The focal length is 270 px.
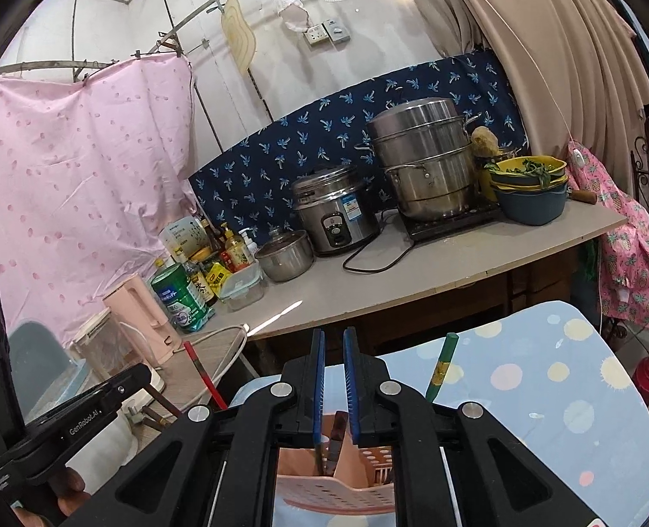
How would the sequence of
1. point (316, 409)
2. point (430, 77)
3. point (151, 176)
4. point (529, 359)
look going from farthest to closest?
point (151, 176)
point (430, 77)
point (529, 359)
point (316, 409)

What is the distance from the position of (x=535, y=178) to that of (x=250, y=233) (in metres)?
1.093

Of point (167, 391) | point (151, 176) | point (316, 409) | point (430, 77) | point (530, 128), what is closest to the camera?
point (316, 409)

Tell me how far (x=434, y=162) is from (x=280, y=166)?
646 mm

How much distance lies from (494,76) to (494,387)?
1055 mm

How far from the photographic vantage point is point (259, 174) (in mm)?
1057

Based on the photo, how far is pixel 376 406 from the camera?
0.071 meters

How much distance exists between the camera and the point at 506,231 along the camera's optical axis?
21.98 inches

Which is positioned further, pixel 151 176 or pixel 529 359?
pixel 151 176

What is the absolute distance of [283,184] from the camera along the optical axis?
1.067 metres

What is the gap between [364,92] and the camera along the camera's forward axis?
845 millimetres

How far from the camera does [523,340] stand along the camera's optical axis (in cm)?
31.3

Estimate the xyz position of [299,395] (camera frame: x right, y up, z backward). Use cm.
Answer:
(-0.8, -4.2, -7.8)

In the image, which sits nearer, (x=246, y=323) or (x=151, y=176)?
(x=246, y=323)

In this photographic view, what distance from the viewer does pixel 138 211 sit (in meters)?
0.824

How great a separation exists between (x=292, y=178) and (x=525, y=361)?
3.271ft

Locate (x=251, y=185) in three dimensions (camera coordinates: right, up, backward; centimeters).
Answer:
(-31.5, 33.8, -108.8)

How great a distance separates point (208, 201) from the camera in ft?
3.767

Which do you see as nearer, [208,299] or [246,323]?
[246,323]

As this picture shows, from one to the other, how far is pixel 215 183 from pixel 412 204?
0.864 metres

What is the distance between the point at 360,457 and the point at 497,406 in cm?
18.4

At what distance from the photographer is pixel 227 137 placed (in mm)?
1093

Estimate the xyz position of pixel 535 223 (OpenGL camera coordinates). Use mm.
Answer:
(531, 108, -511)
